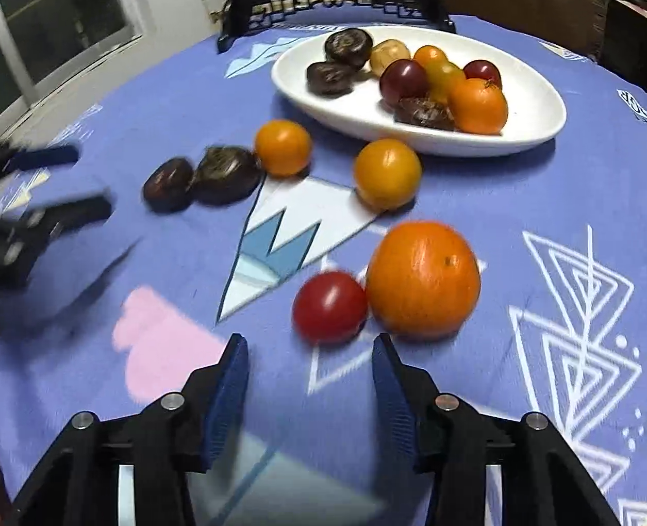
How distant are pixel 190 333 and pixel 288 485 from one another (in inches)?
3.25

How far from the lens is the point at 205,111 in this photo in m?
0.28

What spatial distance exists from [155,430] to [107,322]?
115 mm

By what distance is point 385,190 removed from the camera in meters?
0.15

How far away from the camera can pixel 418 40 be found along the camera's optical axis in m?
0.29

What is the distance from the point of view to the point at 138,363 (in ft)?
0.43

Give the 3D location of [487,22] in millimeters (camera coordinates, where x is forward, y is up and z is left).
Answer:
(444, 487, -341)

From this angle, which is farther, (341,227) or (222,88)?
(222,88)

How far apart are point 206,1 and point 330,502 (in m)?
1.68

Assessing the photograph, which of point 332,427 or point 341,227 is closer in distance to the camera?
point 332,427

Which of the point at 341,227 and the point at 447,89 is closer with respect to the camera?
the point at 341,227

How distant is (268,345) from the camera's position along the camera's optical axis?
134 millimetres

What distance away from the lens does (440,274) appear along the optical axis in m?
0.10

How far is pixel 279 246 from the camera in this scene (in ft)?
0.54

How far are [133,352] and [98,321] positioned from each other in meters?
0.04

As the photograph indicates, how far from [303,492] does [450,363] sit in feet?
0.26

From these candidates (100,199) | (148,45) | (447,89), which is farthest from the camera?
(148,45)

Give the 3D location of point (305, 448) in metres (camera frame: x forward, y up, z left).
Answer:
(0.106, -0.071, 0.006)

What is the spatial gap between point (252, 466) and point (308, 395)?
0.04 metres

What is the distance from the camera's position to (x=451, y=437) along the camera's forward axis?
0.06m

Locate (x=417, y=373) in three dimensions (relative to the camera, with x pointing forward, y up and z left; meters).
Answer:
(0.092, -0.034, -0.029)

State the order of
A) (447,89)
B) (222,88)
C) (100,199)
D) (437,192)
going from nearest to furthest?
(100,199)
(437,192)
(447,89)
(222,88)

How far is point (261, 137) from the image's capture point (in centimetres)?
18.2
